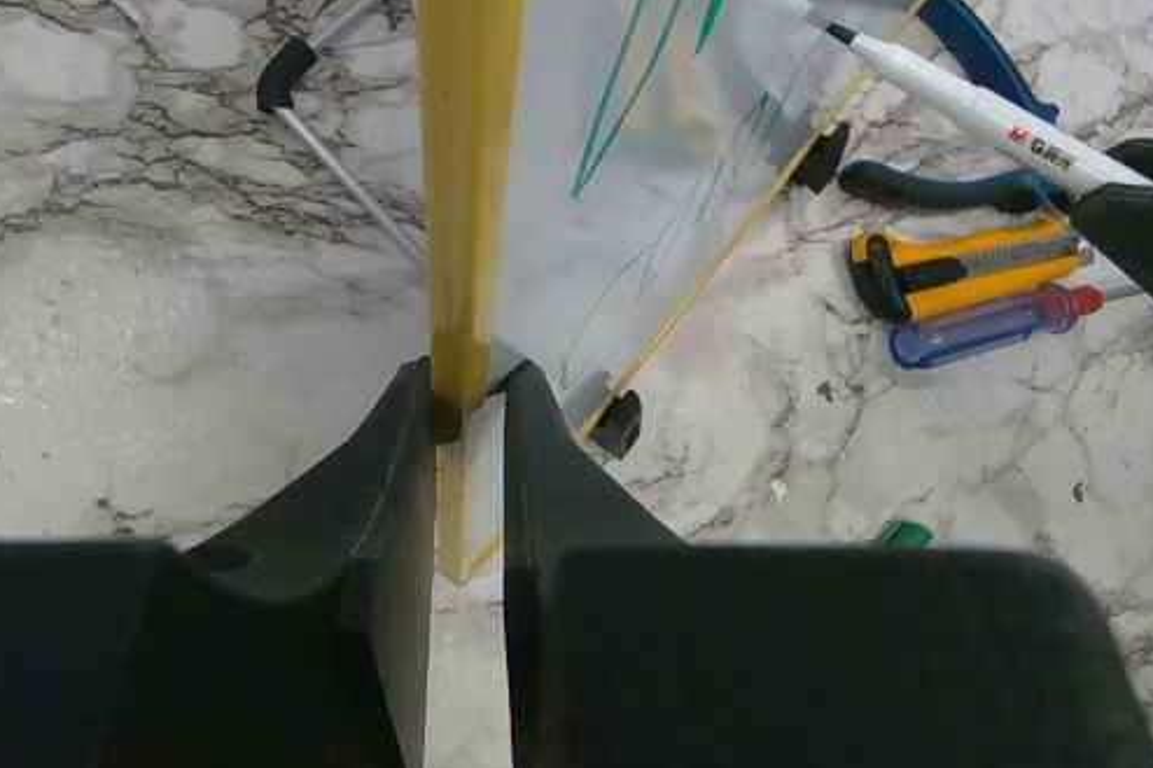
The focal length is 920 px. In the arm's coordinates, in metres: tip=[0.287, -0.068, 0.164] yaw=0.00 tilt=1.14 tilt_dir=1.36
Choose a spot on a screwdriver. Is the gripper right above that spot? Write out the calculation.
Screwdriver: pixel (988, 327)
Spot straight below the gripper: (304, 427)
Gap right in the picture ≈ 0.287 m
Gap up in the picture ≈ 0.045 m
Picture right, in the arm's axes = (cos(yaw), sin(yaw)) = (cos(0.00), sin(0.00)) = (1.000, 0.000)
Picture up, in the arm's axes = (-sin(yaw), cos(yaw)) = (0.000, 1.000)
Move = gap right × picture right + gap up × picture up = 0.287 × (1.000, 0.000) + 0.045 × (0.000, 1.000) = (0.287, 0.045) m
Target = tip + move = (0.287, -0.068) + (0.287, 0.045) = (0.574, -0.023) m
Length of the move = √(0.287² + 0.045²) = 0.291 m
Lined up (within 0.02 m)? 0.291 ≥ 0.02, so no
